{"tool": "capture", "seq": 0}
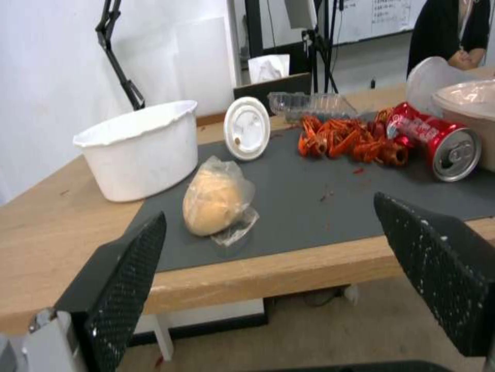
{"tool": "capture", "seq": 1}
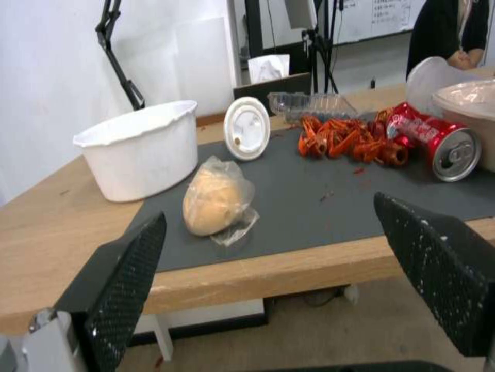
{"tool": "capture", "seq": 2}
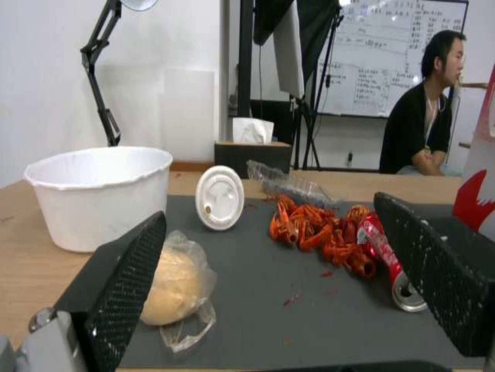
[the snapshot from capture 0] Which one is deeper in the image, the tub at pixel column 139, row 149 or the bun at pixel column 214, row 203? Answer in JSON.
{"answer": "tub"}
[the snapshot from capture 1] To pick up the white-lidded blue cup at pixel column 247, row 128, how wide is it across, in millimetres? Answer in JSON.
{"answer_mm": 90}
